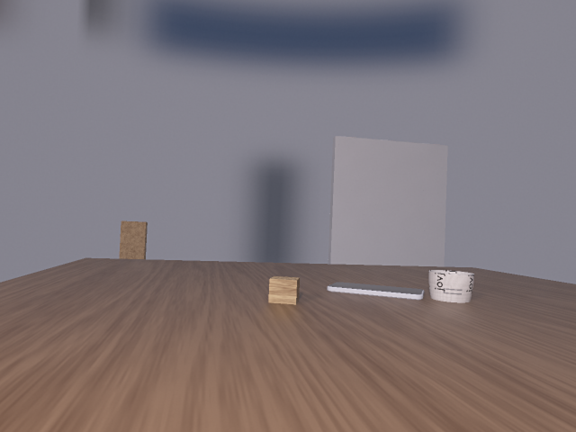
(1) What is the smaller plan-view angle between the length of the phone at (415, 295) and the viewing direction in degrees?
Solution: 70
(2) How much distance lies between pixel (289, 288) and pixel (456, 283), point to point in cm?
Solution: 26.0
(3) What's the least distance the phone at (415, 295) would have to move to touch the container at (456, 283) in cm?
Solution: 1.0
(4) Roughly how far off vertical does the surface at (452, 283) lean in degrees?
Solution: 4
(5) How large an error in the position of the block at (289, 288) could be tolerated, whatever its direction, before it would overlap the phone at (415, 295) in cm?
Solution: 11.0
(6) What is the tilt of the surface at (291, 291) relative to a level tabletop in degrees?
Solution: 90
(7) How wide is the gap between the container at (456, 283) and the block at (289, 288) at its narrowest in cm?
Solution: 21.6
